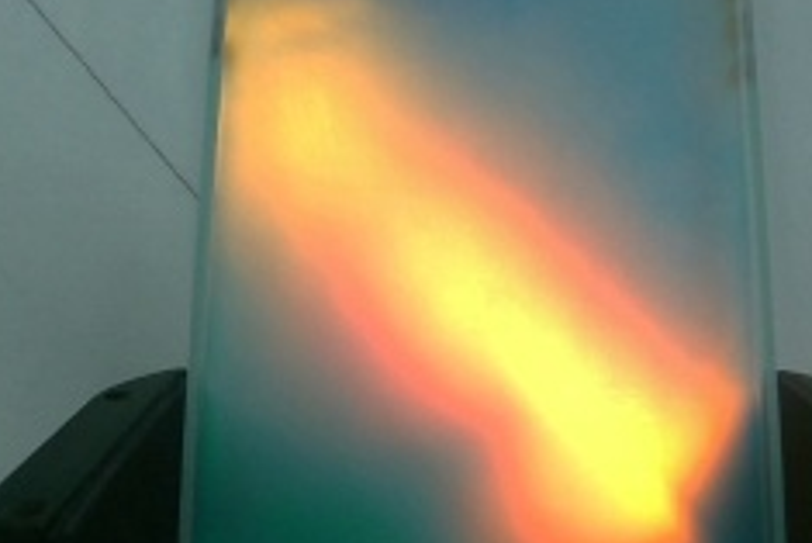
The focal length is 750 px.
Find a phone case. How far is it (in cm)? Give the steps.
Position in the image: (478, 396)
Edges: (191, 380), (772, 380)
Size in the image = 772 - 191 = 581 px
Real size ≈ 6.4 cm
Depth = focal length × real size / size in the image = 750 × 6.4 / 581 = 8.3 cm
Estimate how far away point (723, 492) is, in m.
0.079
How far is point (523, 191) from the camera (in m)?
0.084
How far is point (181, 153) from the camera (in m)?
0.114
